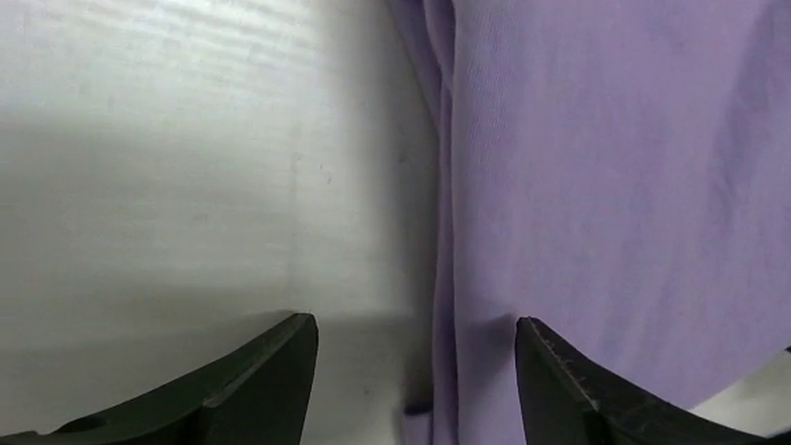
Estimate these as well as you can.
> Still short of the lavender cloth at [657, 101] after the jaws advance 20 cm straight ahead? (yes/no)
No
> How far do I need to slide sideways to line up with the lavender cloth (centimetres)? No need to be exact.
Right by 8 cm
